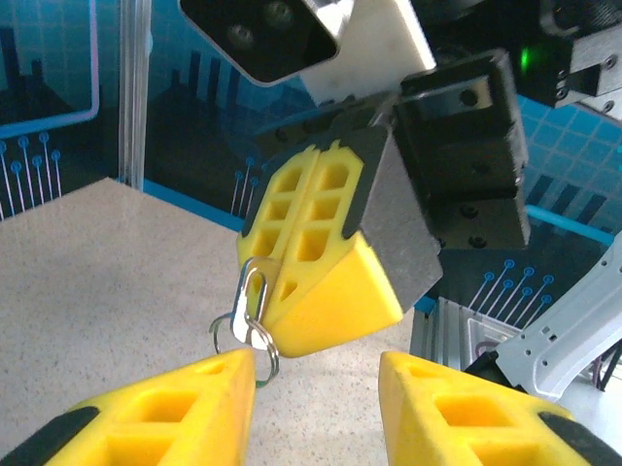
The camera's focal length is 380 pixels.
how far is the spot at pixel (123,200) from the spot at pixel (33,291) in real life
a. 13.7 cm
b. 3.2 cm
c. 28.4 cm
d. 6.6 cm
c.
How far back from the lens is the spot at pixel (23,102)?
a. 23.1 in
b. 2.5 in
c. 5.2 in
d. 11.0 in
a.
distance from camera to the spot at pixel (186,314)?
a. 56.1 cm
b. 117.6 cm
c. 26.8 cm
a.
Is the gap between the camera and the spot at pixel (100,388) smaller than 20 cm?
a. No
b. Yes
a.
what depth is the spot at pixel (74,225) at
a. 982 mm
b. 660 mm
b.
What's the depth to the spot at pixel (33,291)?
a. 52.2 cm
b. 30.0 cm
a.
